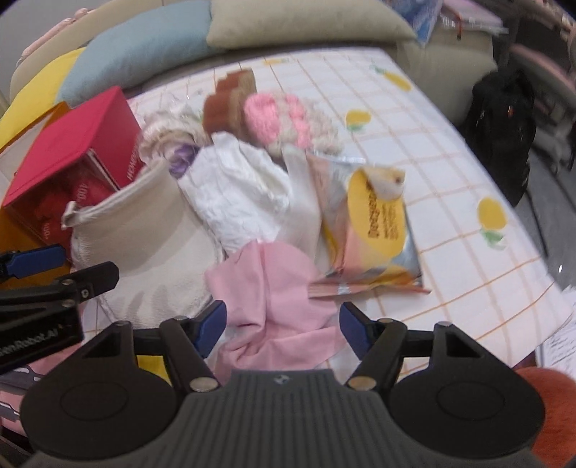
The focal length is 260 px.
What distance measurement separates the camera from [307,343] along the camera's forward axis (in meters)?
0.165

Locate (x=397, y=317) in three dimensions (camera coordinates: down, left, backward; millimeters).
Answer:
(56, -84, -182)

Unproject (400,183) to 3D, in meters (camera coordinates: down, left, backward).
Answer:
(-0.045, -0.090, -0.191)

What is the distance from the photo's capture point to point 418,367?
15.0cm

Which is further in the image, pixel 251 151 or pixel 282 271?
pixel 251 151

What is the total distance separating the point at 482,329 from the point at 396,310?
8.0 centimetres

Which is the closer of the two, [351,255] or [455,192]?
[351,255]

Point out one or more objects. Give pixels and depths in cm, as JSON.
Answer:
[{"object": "pink cloth", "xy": [277, 299], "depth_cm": 17.3}, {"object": "checked bed sheet", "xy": [450, 162], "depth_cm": 25.5}]

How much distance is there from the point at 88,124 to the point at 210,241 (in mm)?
152

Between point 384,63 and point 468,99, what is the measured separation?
40.4 cm

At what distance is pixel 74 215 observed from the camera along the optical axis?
14.9cm

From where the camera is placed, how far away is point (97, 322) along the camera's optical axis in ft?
0.662

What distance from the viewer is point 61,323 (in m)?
0.082

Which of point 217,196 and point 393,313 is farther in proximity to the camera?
point 217,196

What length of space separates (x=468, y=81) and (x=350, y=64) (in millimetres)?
466

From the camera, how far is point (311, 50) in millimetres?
436

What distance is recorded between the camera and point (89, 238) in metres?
0.169

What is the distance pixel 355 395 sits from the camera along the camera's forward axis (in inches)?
1.97
